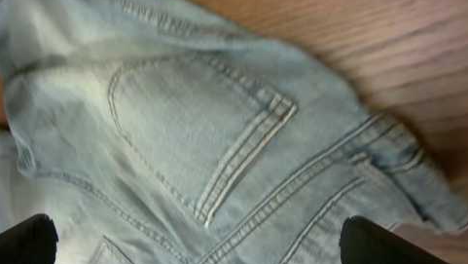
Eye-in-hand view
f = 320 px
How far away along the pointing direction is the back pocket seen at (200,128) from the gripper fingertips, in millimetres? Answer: 149
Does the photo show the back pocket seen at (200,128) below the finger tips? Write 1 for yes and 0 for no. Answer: 0
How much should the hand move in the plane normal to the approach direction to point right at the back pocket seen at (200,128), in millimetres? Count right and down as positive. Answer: (2, 40)
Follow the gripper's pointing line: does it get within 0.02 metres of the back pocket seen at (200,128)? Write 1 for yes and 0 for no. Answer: 0
